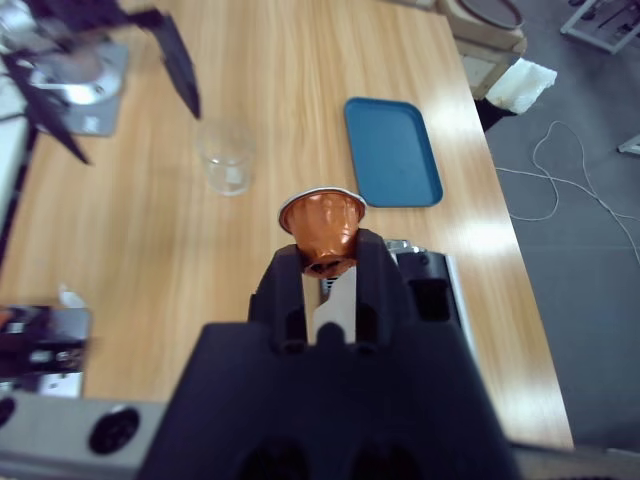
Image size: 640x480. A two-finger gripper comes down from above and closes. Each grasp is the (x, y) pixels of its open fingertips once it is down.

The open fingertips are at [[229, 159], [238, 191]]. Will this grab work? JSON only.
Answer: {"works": true}

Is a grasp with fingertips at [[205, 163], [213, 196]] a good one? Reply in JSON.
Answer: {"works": false, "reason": "slips"}

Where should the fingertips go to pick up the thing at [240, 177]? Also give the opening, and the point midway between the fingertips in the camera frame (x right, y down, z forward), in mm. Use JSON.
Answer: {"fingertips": [[199, 170], [256, 172]], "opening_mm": 81, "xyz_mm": [-148, -123, 439]}

